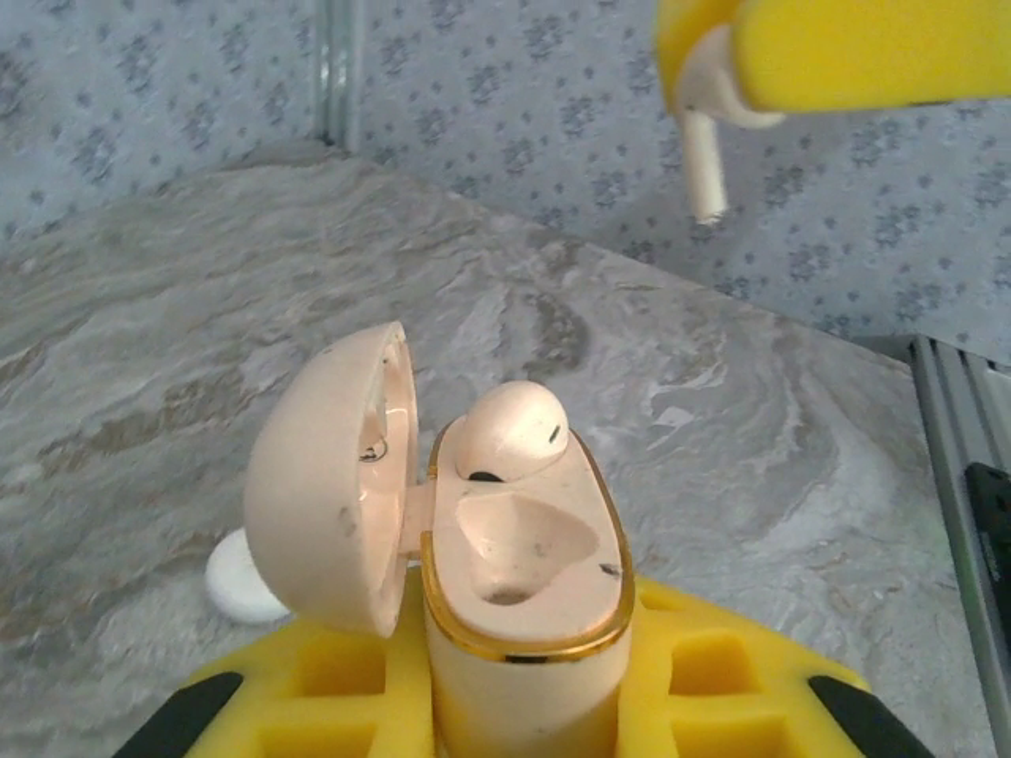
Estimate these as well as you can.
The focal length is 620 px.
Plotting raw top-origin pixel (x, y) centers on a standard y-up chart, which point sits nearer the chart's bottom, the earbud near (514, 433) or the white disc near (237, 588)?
the earbud
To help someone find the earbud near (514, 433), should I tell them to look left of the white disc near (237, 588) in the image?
no
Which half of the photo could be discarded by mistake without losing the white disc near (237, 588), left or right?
right
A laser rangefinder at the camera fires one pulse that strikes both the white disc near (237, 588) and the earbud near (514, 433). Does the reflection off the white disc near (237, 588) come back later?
yes
